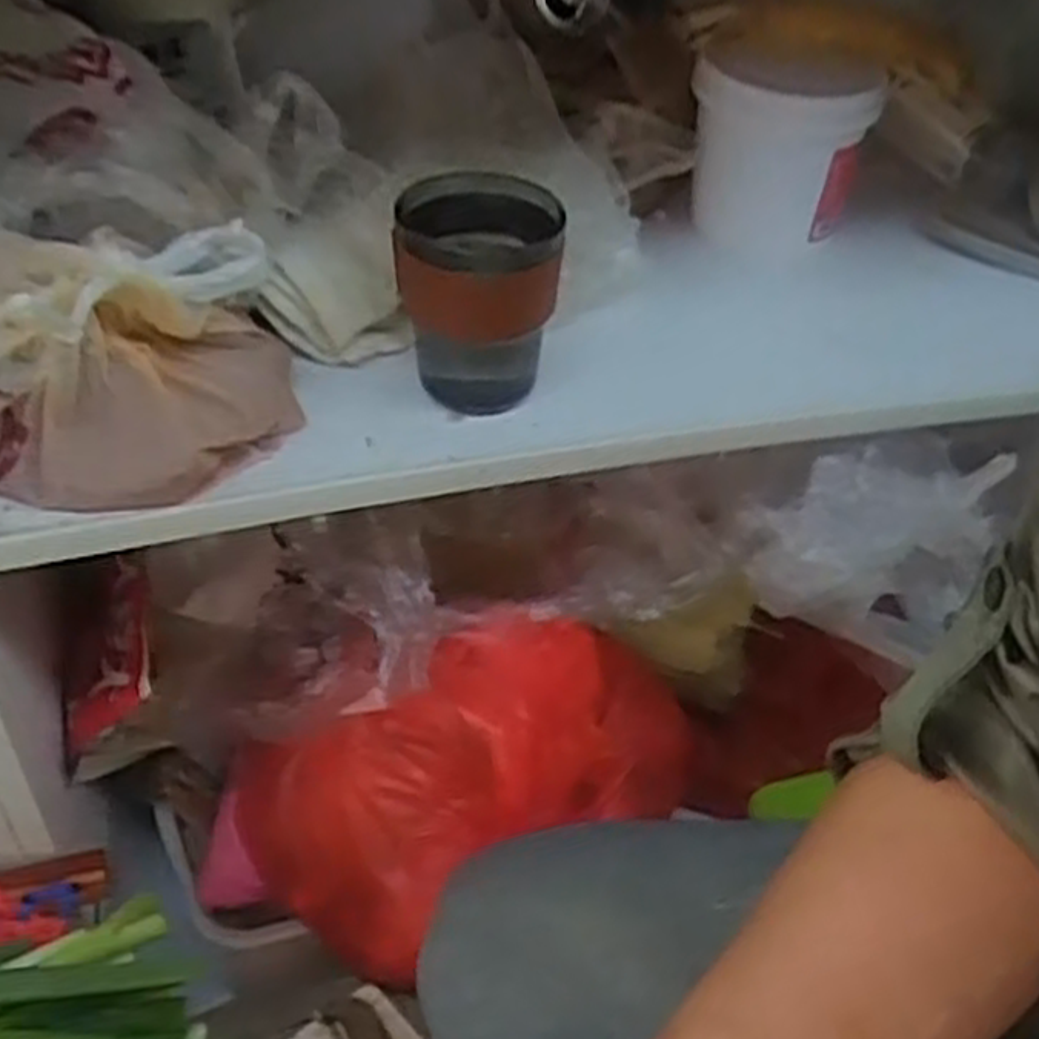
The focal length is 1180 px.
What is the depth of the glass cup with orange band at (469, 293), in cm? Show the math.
Opposite edges: (478, 170), (478, 416)
Physical span: about 13.9 cm
Span in the image = 416 - 170 = 246 px
Distance = focal length * physical span / span in the image = 1180 * 13.9 / 246 = 66.7 cm
